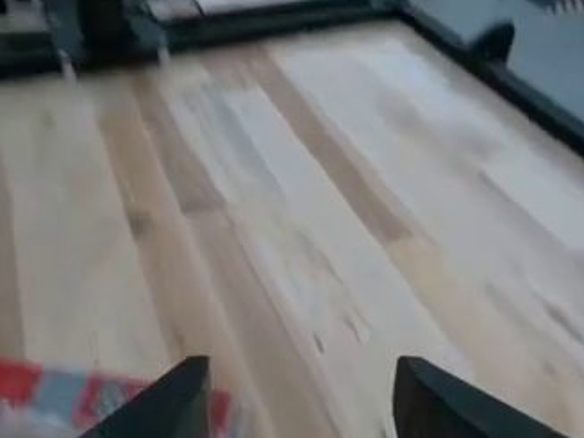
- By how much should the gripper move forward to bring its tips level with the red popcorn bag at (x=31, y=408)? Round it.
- ~19cm
